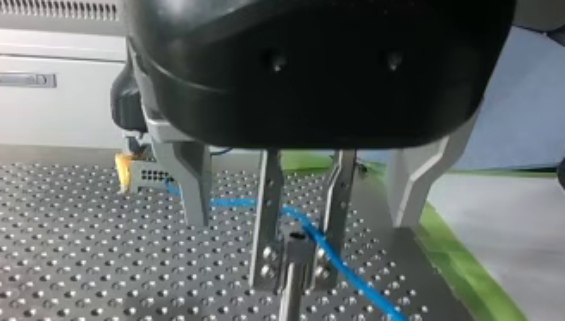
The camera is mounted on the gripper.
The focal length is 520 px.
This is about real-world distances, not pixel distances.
How far apart, point to point, are pixel (300, 242) and pixel (99, 275)? Round it. -> 24 cm
Find how much deeper pixel (23, 173) is than pixel (264, 9) in this image. Round it. -> 45 cm
Depth of pixel (300, 242) from the viewer? Round it. -> 18 cm
What distance separates pixel (531, 6) from the camera? Round it. -> 111 cm
How far is pixel (99, 275) from me, looking through this camera? Round it. -> 36 cm
How far is it from pixel (104, 123) over to pixel (345, 259)? Round it. -> 77 cm
Looking at this photo, what's the depth of pixel (104, 123)? Round it. -> 106 cm
